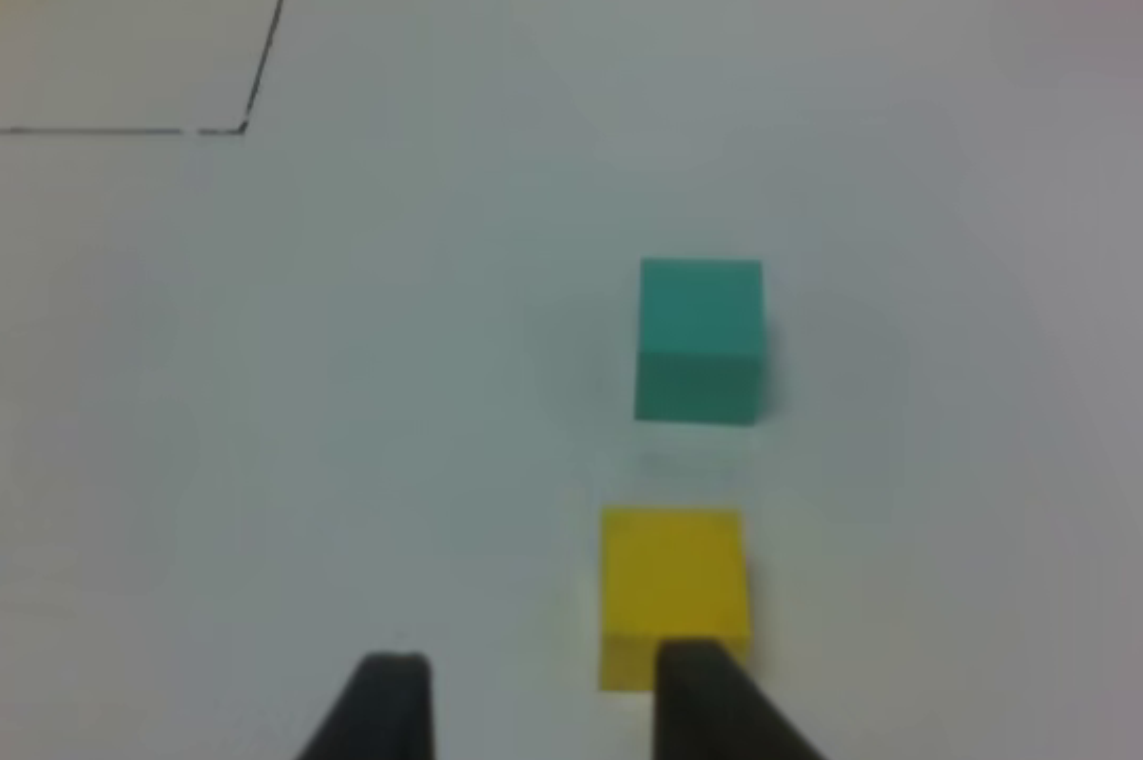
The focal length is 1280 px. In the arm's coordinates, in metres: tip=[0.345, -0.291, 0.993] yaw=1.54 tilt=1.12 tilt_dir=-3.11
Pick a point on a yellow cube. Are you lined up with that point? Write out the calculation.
Yellow cube: at (675, 587)
Where the gripper would land, going straight down: below the image
Gap right in the image ≈ 0.034 m
Gap up in the image ≈ 0.137 m
Image right, in the arm's axes = (cos(yaw), sin(yaw)) = (cos(1.54), sin(1.54)) = (0.031, 1.000)
Image up, in the arm's axes = (-sin(yaw), cos(yaw)) = (-1.000, 0.031)
Move = gap right × image right + gap up × image up = 0.034 × (0.031, 1.000) + 0.137 × (-1.000, 0.031) = (-0.136, 0.038) m
Target = tip + move = (0.345, -0.291) + (-0.136, 0.038) = (0.209, -0.253) m
Length of the move = √((-0.136)² + 0.038²) = 0.141 m
Lined up (within 0.02 m)? 0.141 ≥ 0.02, so no
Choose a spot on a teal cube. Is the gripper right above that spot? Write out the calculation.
Teal cube: at (700, 336)
Where the gripper would land, going straight down: below the image
Gap right in the image ≈ 0.051 m
Gap up in the image ≈ 0.224 m
Image right, in the arm's axes = (cos(yaw), sin(yaw)) = (cos(1.54), sin(1.54)) = (0.031, 1.000)
Image up, in the arm's axes = (-sin(yaw), cos(yaw)) = (-1.000, 0.031)
Move = gap right × image right + gap up × image up = 0.051 × (0.031, 1.000) + 0.224 × (-1.000, 0.031) = (-0.222, 0.058) m
Target = tip + move = (0.345, -0.291) + (-0.222, 0.058) = (0.123, -0.233) m
Length of the move = √((-0.222)² + 0.058²) = 0.229 m
Lined up (within 0.02 m)? 0.229 ≥ 0.02, so no
